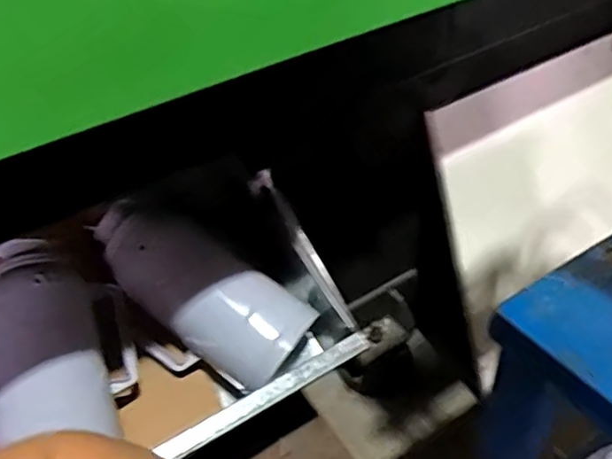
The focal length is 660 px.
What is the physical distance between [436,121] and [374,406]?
0.581 meters

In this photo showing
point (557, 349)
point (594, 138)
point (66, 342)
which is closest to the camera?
point (557, 349)

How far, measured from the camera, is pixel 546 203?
49.88 inches

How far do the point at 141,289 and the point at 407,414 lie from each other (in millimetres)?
607

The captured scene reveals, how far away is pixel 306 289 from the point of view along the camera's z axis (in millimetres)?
1090

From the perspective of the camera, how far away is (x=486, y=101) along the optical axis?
1136mm

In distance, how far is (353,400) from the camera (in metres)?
1.317

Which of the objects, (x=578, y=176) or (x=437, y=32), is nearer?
(x=437, y=32)

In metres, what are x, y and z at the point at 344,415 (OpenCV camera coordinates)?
(0.074, 0.363, 1.288)

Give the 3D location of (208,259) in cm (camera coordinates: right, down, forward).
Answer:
(-15.0, 4.6, 100.8)

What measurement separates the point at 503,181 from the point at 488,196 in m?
0.042

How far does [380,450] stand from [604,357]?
2.390 ft

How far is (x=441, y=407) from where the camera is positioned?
1.291m

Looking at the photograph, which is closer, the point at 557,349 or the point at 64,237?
the point at 557,349

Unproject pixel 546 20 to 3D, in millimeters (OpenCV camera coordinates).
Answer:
(356, -309, 977)

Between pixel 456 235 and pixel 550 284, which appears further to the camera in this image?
pixel 456 235

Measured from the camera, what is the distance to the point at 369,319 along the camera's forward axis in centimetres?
133.0

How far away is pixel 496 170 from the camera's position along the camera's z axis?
119.2 centimetres

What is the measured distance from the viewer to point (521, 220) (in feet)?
4.078

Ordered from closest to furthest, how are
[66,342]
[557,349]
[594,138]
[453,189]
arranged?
[557,349]
[66,342]
[453,189]
[594,138]

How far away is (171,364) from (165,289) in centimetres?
11.7

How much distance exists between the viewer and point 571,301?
0.604 m

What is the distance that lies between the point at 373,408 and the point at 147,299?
1.756 feet
